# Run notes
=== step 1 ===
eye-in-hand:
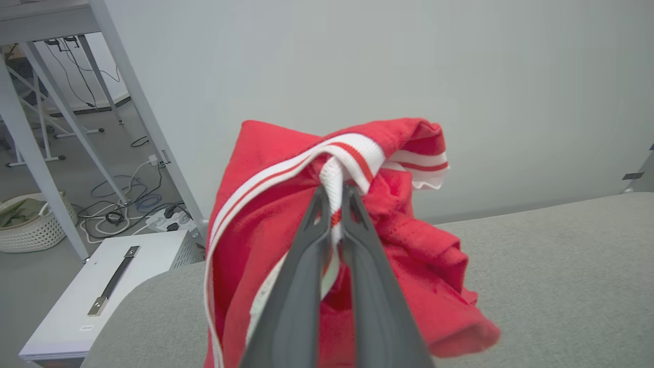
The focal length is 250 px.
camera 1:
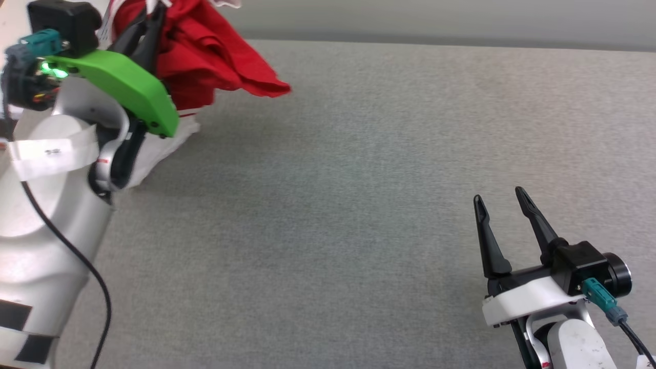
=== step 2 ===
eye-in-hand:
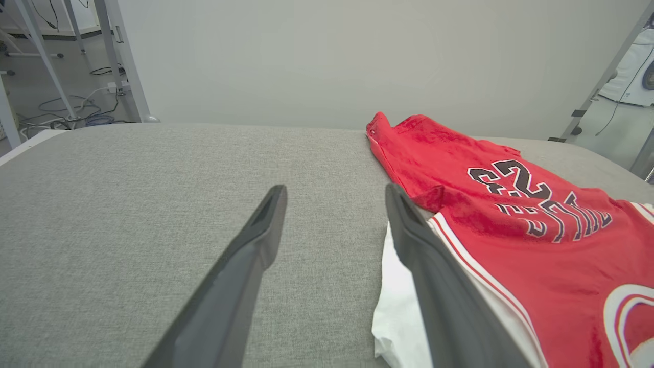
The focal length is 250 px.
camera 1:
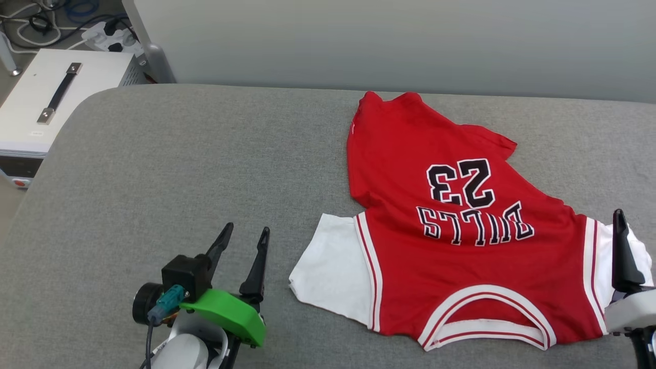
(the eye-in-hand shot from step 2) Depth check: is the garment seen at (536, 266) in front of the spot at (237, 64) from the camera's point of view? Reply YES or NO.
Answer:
YES.
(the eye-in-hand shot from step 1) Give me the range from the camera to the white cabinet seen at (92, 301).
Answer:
56.1cm.
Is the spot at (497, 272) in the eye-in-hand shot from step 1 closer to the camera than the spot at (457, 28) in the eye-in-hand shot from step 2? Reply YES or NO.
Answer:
YES.
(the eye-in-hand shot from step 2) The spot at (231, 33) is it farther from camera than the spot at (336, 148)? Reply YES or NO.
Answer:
YES.
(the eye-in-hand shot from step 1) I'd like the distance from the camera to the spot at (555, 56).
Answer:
44.1cm.
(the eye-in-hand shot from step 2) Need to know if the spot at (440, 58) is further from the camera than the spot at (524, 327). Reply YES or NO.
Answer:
YES.
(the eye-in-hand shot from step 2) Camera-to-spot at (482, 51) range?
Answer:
57.1cm.
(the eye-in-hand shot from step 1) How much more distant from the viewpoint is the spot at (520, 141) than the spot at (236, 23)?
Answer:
14.9cm.
